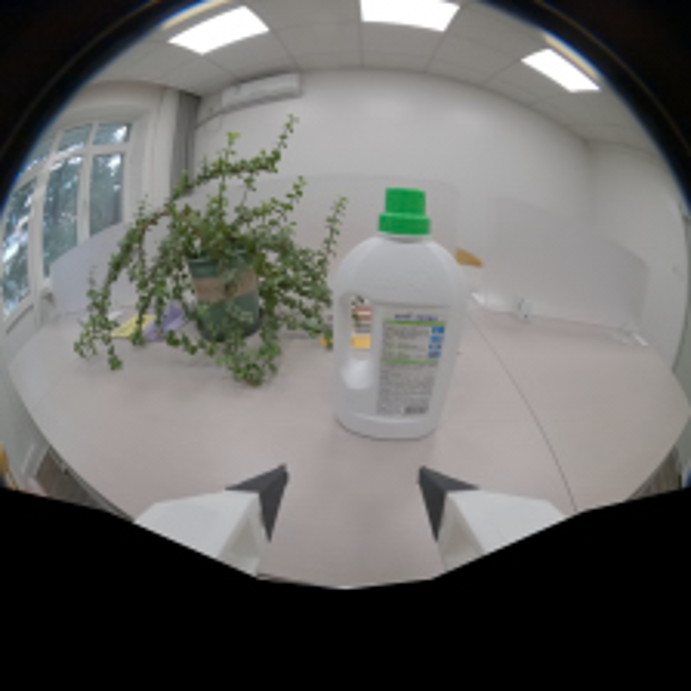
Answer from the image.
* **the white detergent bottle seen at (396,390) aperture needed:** 11.9 centimetres
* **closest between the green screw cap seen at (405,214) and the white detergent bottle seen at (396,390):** the green screw cap
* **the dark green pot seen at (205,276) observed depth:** 41.9 centimetres
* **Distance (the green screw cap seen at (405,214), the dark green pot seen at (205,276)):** 37.4 centimetres
